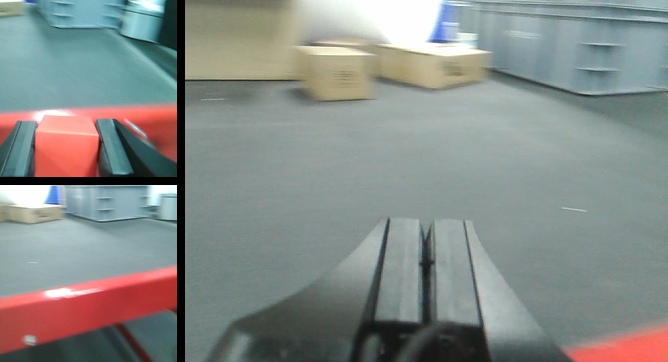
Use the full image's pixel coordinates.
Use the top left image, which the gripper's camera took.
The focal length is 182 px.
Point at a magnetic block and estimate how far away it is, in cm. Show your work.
Location: (67, 147)
Edges: (34, 145), (98, 145)
Size in pixels = 98 − 34 = 64 px
Actual size ≈ 3.1 cm
Distance from the camera = focal length × actual size / size in pixels = 182 × 3.1 / 64 = 8.8 cm
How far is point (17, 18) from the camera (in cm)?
107.3
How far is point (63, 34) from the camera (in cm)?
94.3
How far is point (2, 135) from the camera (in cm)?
18.6
